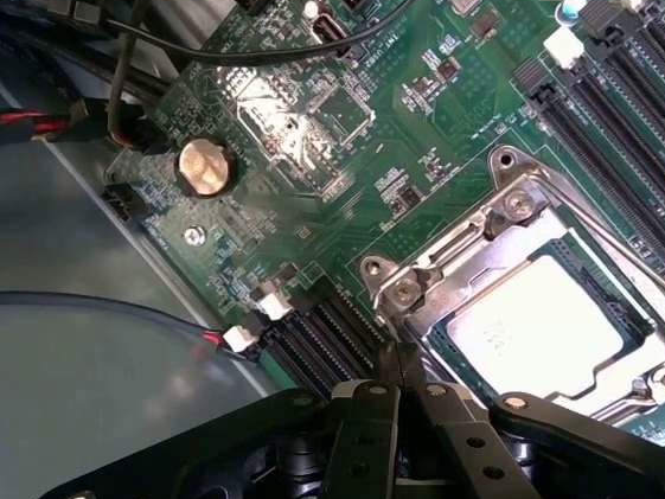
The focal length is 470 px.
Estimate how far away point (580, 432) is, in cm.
9.2
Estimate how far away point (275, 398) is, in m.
0.106
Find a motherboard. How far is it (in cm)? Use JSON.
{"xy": [338, 122], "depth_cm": 15.6}
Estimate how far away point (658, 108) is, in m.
0.129
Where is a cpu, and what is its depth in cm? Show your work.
Location: (538, 324)
Opposite edges: (484, 380), (590, 298)
Apparent size = √((590 - 484)² + (380 - 298)²) = 134 px
Actual size ≈ 4.3 cm
Distance from the camera = focal length × actual size / apparent size = 470 × 4.3 / 134 = 15.1 cm
